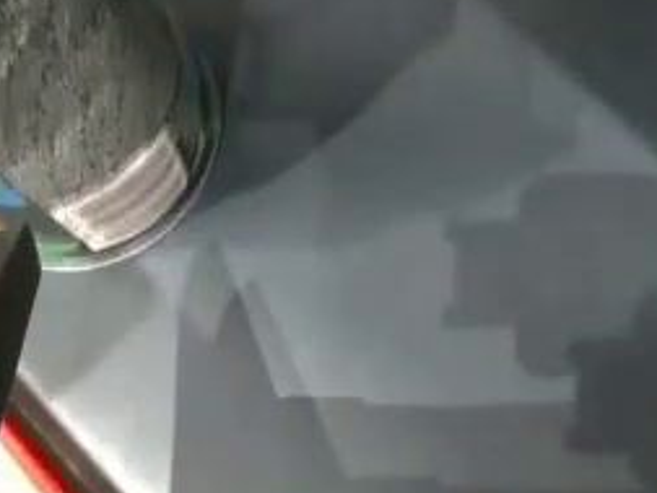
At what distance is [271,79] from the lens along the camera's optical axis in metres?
0.21

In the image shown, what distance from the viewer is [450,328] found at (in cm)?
19.7

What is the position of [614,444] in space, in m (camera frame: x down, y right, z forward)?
(0.044, 0.064, 0.190)

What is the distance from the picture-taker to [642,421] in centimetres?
19.1

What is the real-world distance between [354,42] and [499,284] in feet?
0.23

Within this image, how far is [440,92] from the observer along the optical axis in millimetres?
209

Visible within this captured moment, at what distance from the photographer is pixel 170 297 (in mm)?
197

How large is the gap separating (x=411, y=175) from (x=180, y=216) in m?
0.06

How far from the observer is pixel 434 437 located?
191mm

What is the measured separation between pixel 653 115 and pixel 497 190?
4.0cm

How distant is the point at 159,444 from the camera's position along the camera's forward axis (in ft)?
0.62

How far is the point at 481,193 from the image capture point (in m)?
0.20

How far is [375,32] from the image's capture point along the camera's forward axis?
212 millimetres

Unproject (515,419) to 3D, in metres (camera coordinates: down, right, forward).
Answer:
(0.039, 0.042, 0.192)

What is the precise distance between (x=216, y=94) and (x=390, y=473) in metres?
0.10

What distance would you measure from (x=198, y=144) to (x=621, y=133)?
9.8 centimetres

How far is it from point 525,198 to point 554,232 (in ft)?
0.03

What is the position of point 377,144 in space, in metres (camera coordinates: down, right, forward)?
(-0.025, 0.012, 0.206)
